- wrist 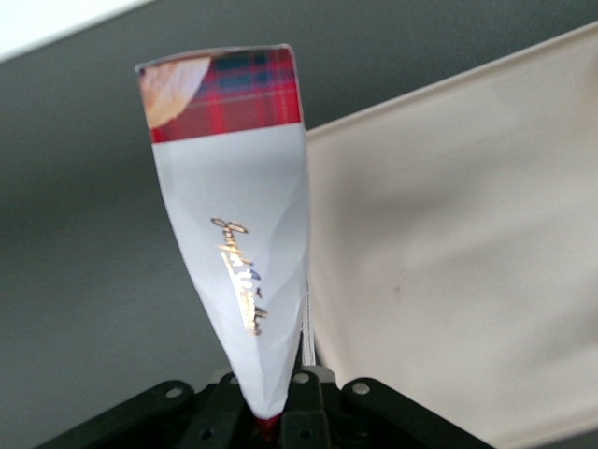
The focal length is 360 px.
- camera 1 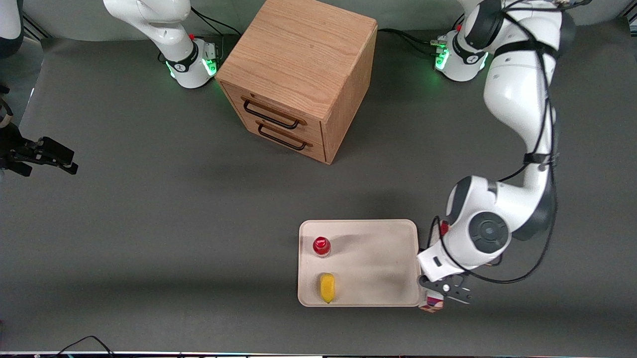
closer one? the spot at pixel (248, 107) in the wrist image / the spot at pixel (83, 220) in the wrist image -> The spot at pixel (248, 107) in the wrist image
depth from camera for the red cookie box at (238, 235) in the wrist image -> 0.090 meters
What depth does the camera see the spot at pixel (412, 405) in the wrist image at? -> 0.100 meters
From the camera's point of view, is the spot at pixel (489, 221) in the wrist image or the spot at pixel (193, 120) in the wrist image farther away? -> The spot at pixel (489, 221) in the wrist image
